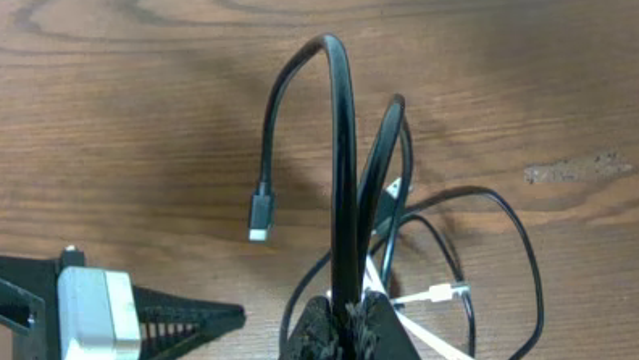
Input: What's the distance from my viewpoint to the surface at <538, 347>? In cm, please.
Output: 39.2
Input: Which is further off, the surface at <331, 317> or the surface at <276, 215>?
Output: surface at <276, 215>
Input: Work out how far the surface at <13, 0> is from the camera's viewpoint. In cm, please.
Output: 53.0
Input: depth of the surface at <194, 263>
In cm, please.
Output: 44.9
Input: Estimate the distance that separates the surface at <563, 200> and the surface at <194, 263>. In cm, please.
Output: 30.6
